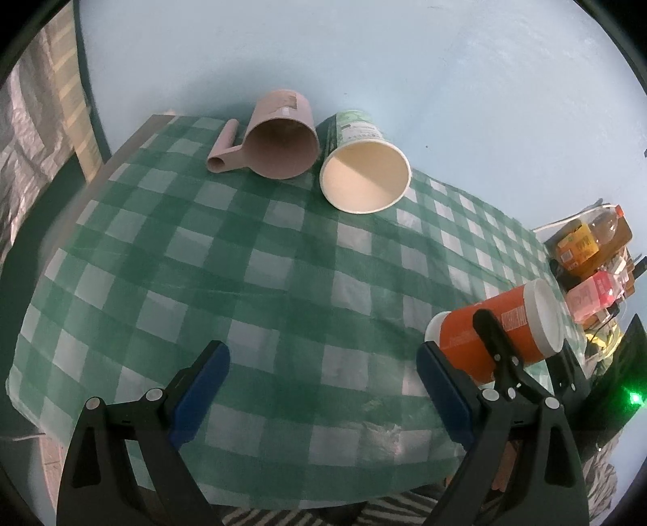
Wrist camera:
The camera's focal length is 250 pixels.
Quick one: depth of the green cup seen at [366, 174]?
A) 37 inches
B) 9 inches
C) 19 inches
B
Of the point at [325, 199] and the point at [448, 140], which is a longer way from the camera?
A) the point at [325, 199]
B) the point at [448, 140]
B
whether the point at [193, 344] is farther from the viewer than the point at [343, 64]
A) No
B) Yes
A
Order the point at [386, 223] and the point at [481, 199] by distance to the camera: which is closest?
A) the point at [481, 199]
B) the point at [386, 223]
B
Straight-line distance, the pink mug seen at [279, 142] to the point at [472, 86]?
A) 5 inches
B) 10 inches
B
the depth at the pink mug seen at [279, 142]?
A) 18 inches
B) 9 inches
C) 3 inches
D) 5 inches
B
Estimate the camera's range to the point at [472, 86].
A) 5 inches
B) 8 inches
B
